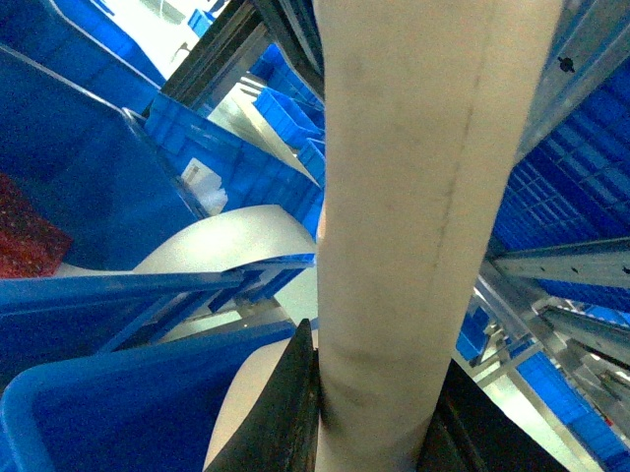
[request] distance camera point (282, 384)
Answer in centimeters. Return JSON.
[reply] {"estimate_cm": 7.1}
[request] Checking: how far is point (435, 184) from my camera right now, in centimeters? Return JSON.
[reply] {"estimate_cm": 5.5}
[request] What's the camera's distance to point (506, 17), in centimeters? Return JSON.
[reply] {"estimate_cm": 4.8}
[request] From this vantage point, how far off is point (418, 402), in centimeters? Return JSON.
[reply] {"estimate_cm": 6.8}
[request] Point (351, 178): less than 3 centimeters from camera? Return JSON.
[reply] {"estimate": false}
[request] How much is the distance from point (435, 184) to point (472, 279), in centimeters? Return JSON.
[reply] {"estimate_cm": 1.8}
